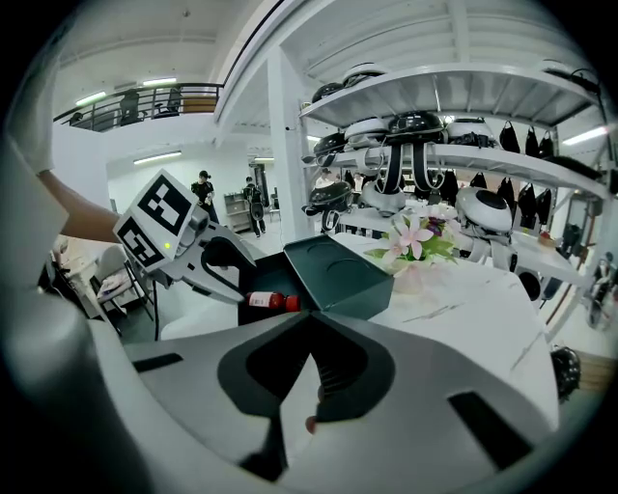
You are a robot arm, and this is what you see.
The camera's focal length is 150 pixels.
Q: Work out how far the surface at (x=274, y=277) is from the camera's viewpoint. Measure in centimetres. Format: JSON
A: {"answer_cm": 37.7}
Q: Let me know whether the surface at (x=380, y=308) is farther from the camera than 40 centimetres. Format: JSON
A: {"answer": false}
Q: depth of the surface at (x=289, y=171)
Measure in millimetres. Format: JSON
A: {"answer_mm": 1139}
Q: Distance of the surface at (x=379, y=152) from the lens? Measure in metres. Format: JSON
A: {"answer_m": 0.673}
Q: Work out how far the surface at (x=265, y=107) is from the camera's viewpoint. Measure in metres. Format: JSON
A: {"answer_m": 2.189}
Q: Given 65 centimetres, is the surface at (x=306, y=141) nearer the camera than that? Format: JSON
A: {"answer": false}
